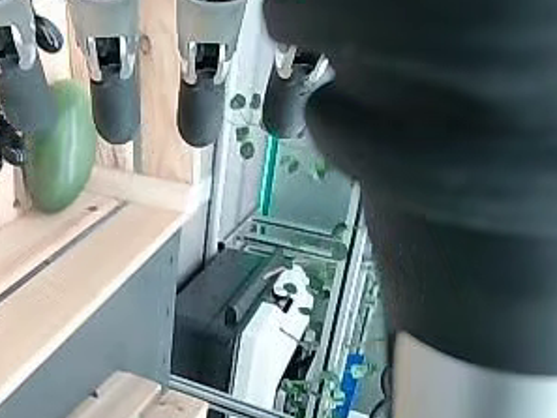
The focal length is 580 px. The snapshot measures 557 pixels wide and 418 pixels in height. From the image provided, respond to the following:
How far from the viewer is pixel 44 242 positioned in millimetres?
445

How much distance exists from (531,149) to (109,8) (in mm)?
117

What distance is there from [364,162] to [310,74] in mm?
91

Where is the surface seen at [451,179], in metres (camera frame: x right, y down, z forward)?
(0.018, -0.003, 0.067)

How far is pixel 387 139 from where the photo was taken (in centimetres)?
7.1

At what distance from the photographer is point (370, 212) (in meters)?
0.082

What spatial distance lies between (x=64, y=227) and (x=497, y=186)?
0.451m

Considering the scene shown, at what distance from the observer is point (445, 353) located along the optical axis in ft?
0.267

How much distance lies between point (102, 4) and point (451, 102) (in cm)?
11.0

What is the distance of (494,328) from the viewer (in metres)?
0.076

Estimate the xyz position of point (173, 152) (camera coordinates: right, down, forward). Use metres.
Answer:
(-0.093, -0.049, 0.525)

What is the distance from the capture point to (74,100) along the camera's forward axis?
0.453 m

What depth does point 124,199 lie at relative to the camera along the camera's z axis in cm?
53.2

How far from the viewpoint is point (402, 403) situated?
0.302 ft

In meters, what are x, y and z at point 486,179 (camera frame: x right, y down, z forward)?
(0.021, -0.003, 0.066)

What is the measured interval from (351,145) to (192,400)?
0.602 metres

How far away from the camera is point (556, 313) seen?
0.073 m

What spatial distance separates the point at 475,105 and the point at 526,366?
0.113 ft
